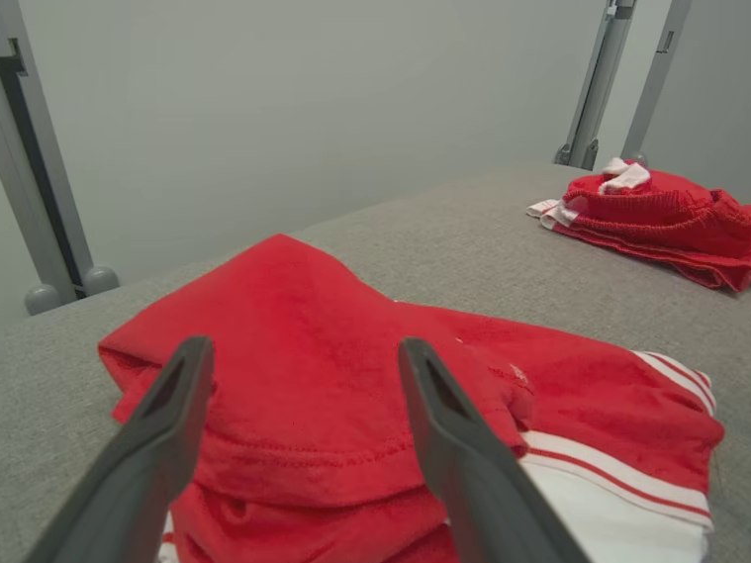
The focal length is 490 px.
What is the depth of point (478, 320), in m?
0.255
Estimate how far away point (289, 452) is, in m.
0.157
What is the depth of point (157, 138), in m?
0.570
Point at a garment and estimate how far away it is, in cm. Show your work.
Location: (679, 225)
Edges: (667, 263), (690, 182)
Span in the image = sqrt((690 - 667)**2 + (263 - 182)**2) = 84 px
Real span ~ 5.8 cm
Depth = focal length * real span / span in the image = 490 * 5.8 / 84 = 33.8 cm
